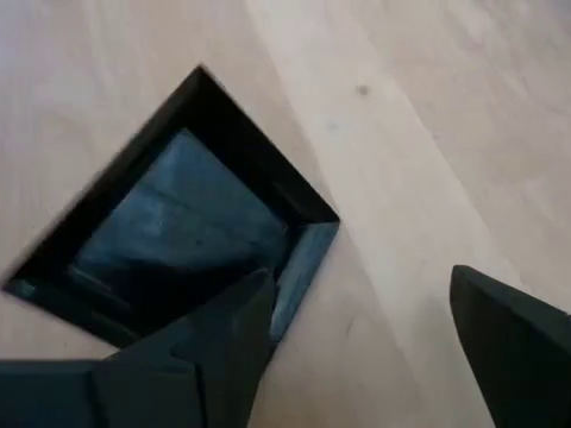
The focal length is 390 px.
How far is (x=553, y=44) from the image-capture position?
0.573 ft

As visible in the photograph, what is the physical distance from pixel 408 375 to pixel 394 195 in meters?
0.06

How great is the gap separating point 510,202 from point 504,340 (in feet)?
0.25

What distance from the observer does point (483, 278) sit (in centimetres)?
9.2

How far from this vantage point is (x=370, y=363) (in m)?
0.11

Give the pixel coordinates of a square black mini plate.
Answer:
(177,226)

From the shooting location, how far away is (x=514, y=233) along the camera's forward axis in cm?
12.8

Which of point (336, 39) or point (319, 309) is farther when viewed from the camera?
point (336, 39)

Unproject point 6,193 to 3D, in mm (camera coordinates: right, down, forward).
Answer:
(-98, -7, 146)

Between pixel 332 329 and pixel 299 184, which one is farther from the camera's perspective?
pixel 299 184

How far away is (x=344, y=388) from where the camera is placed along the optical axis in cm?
10.8

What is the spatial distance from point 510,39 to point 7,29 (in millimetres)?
237

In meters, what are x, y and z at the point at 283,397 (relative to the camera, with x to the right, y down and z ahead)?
(0.000, 0.051, 0.108)

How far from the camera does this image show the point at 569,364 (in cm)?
5.7

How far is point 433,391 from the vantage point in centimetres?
10.6

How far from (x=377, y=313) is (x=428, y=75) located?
11.1 cm

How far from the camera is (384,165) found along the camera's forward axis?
144mm

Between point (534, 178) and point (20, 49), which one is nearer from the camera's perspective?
point (534, 178)
